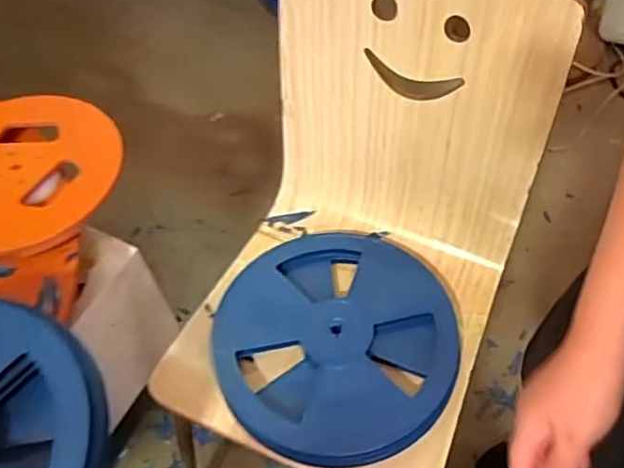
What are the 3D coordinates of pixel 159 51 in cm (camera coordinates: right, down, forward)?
(-43.4, -53.2, 179.7)

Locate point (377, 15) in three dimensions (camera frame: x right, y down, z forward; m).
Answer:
(0.081, -0.265, 0.722)

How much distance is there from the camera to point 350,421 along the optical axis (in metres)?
0.749

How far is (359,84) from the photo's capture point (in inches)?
32.38

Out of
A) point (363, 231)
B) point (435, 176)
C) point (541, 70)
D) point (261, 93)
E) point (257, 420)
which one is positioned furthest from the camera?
point (261, 93)

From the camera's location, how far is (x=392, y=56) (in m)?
0.746

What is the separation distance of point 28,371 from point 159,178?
85.6cm

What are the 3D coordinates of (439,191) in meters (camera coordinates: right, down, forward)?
(0.184, -0.062, 0.856)

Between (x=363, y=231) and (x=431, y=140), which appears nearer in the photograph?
(x=431, y=140)

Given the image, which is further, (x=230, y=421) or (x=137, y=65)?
(x=137, y=65)

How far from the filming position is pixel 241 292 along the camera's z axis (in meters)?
0.858

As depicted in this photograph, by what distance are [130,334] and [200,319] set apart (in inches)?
7.36

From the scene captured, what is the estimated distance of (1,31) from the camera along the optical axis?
1616 millimetres

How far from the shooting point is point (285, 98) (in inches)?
34.29

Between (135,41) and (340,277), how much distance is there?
1.185 metres

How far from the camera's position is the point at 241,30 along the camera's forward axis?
1.855m

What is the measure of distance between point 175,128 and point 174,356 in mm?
801

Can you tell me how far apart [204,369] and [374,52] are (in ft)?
1.560

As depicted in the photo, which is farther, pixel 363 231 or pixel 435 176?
pixel 363 231

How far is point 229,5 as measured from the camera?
1830 millimetres

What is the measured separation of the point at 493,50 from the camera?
67.6 centimetres

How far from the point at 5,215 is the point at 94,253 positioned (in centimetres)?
14.0

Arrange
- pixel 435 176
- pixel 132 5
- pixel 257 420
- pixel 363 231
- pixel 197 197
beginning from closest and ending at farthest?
pixel 257 420 → pixel 435 176 → pixel 363 231 → pixel 197 197 → pixel 132 5
